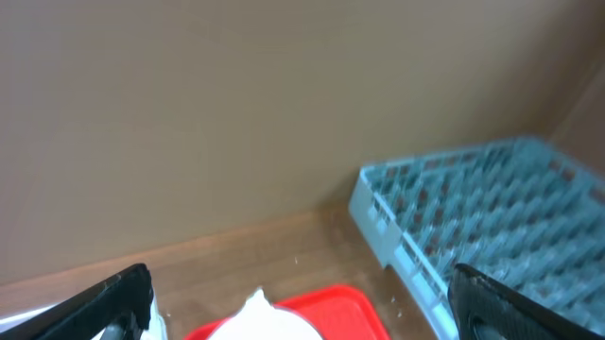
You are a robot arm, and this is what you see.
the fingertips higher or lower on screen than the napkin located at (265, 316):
higher
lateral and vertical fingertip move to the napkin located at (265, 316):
left 5.7 centimeters and down 32.6 centimeters
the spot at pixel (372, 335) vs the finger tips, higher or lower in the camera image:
lower
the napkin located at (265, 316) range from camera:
45.8 centimeters
